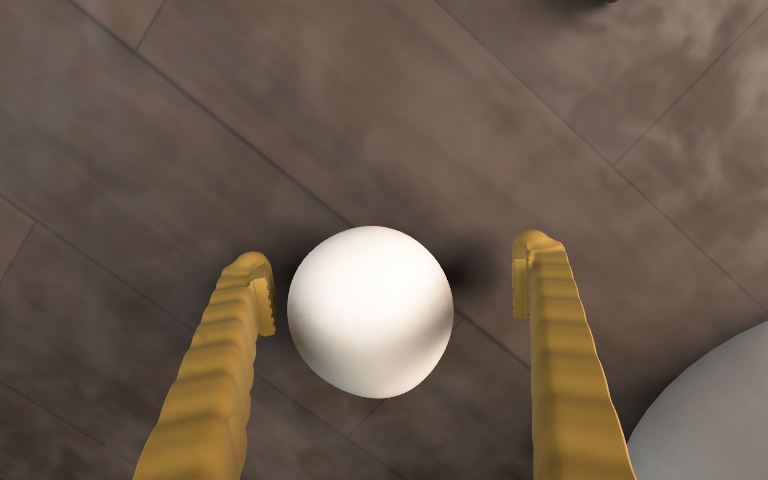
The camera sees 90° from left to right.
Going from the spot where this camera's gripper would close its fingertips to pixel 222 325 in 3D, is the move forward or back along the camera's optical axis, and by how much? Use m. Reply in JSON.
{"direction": "back", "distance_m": 0.085}

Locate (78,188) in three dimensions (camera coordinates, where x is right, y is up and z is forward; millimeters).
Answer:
(-195, 33, 244)

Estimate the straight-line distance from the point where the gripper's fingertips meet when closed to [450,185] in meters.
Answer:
0.065

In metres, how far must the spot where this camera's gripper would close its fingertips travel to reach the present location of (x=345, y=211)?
0.048

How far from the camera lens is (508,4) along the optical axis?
0.688 ft

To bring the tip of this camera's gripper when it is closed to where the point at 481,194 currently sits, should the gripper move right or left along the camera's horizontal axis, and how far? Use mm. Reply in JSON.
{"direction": "right", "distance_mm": 56}

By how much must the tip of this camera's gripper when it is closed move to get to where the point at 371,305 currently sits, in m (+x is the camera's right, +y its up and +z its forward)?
(-0.010, -0.009, -0.065)

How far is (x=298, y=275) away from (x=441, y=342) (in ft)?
0.256

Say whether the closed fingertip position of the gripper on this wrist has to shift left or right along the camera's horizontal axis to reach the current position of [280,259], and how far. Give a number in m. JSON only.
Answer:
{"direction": "left", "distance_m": 0.073}

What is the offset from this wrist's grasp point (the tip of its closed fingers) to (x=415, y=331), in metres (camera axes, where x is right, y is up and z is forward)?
(0.010, -0.022, -0.060)

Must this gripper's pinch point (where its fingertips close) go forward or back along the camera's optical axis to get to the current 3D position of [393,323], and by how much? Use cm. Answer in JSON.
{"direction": "back", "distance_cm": 6.5}

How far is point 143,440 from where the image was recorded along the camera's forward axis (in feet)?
0.961

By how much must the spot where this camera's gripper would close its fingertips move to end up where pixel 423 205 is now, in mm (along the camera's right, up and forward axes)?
(20, 41, 7)

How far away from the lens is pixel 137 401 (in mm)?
284

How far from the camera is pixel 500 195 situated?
23.6 cm

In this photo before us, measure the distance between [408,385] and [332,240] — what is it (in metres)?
0.080

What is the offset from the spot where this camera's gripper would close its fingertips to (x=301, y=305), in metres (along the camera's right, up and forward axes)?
(-0.043, -0.011, -0.055)

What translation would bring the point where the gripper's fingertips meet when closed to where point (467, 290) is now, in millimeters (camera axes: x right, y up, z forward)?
(51, -14, 20)

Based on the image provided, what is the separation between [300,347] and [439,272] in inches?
3.07

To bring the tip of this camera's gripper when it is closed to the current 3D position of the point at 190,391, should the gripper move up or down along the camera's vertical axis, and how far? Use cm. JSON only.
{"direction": "down", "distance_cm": 2.3}
